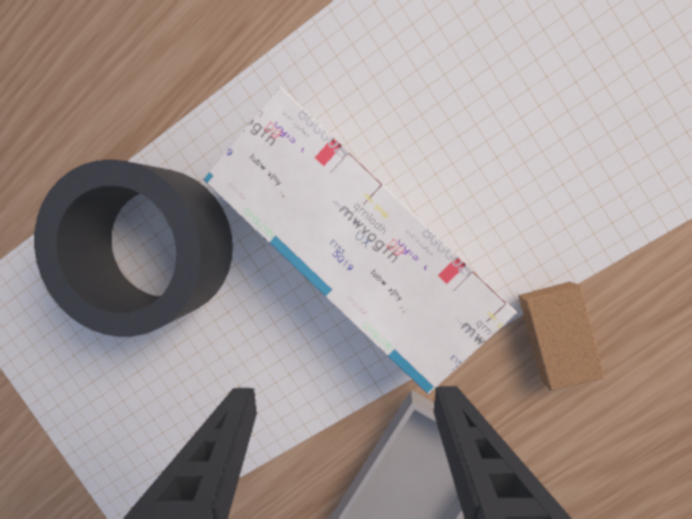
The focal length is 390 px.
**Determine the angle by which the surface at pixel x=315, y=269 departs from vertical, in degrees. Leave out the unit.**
90

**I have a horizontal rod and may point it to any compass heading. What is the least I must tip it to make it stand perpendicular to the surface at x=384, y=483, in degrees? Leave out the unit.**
90

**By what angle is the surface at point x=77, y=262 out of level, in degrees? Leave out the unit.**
90

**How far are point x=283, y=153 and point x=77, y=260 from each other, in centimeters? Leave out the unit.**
15.2

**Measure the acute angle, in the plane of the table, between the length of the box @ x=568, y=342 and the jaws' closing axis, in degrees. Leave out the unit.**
73

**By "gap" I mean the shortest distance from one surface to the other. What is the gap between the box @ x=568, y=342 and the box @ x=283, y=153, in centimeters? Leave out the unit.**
1.3

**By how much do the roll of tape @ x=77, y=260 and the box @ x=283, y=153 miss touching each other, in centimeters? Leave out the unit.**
1.4

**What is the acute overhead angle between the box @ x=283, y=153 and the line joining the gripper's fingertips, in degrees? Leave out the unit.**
44

